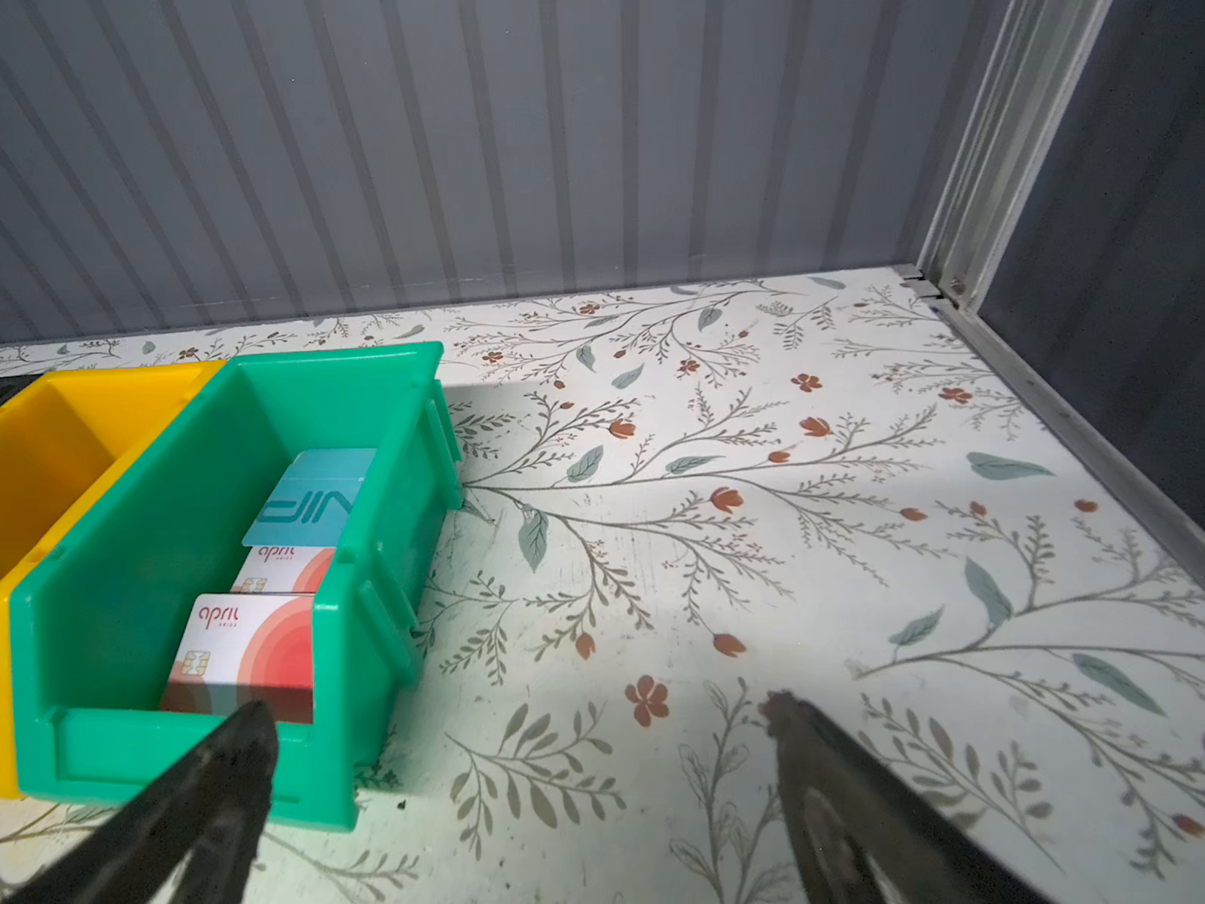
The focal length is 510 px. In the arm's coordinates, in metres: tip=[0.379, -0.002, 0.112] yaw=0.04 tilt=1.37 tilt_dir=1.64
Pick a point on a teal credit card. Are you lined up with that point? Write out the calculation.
Teal credit card: pixel (306, 510)
Spot straight below the gripper: (571, 892)
Offset right in the image ≈ -0.127 m
Offset up in the image ≈ 0.138 m
Image right, in the arm's axes = (cos(yaw), sin(yaw)) = (cos(0.04), sin(0.04)) = (0.999, 0.040)
Image up, in the arm's axes = (-sin(yaw), cos(yaw)) = (-0.040, 0.999)
Move = offset right × image right + offset up × image up = -0.127 × (0.999, 0.040) + 0.138 × (-0.040, 0.999) = (-0.132, 0.133) m
Target = tip + move = (0.379, -0.002) + (-0.132, 0.133) = (0.247, 0.131) m
Length of the move = √((-0.132)² + 0.133²) = 0.187 m
Lined up (within 0.02 m)? 0.187 ≥ 0.02, so no
